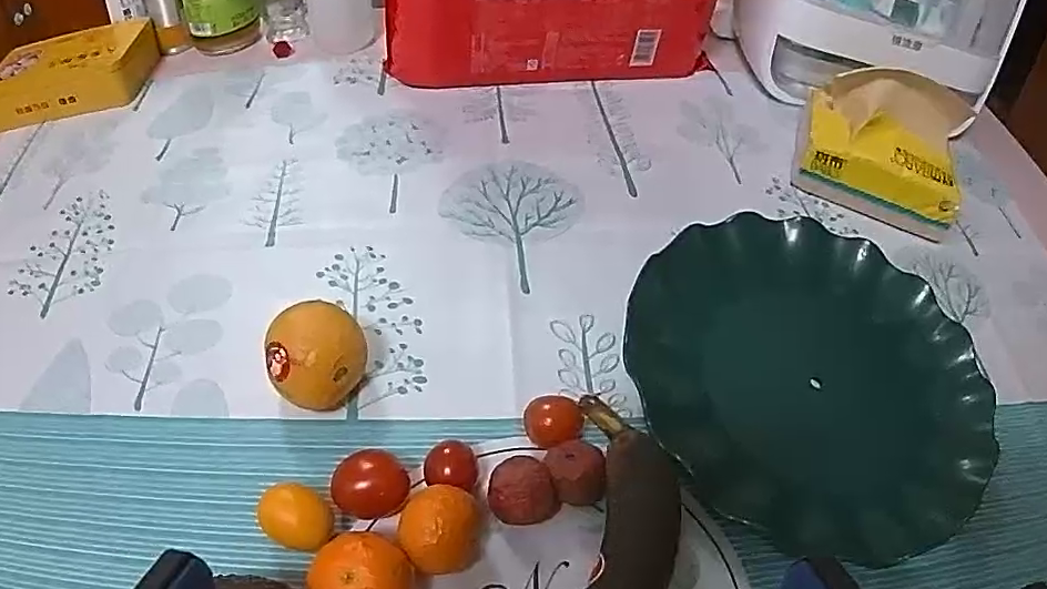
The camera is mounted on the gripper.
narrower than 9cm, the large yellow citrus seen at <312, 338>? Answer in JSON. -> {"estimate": true}
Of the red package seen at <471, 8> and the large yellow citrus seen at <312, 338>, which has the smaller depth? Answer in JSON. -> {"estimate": "large yellow citrus"}
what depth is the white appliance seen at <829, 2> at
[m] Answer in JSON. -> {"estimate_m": 0.448}
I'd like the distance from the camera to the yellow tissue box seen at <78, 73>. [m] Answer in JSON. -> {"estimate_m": 0.492}
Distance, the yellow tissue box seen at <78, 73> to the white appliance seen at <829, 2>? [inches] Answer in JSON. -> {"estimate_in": 25.5}
